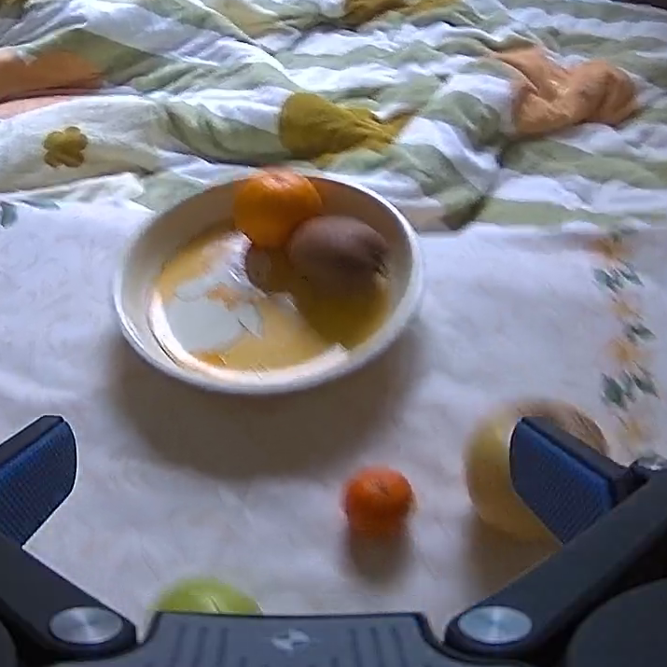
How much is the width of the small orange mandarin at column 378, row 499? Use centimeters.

Approximately 3.4 centimeters.

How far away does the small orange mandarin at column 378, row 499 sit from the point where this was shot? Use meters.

Approximately 0.317 meters.

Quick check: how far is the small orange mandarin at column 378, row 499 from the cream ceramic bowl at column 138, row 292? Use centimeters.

Approximately 21.0 centimeters.

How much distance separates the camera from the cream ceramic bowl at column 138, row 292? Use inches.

Approximately 17.5 inches.

